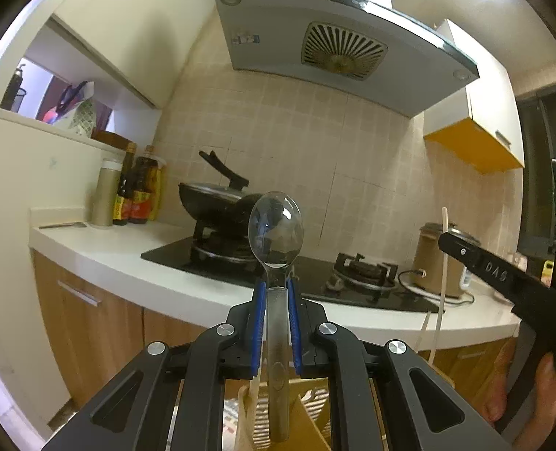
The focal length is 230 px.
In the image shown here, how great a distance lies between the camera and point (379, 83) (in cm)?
74.0

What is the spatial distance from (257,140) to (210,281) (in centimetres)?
67.1

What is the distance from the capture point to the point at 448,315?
1.359 feet

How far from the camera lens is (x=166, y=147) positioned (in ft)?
2.828

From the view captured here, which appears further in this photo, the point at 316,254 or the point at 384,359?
the point at 316,254

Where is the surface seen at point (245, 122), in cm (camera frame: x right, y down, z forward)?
(-13.5, -43.6, 86.9)

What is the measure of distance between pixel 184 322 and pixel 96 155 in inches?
23.63

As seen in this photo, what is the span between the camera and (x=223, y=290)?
0.357 metres

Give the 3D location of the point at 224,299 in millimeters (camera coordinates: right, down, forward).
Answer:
(-82, 113, 325)

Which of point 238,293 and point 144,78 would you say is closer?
point 238,293

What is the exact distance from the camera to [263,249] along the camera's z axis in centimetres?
13.4

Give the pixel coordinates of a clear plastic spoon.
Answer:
(276, 230)

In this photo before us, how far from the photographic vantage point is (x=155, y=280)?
31.8 centimetres

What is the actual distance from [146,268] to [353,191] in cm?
81.6

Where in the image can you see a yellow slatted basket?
(307,427)

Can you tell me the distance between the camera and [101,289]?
31.3 centimetres

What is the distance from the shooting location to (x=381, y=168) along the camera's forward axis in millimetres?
900

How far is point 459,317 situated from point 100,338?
2.795 feet

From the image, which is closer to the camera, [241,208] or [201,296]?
[201,296]
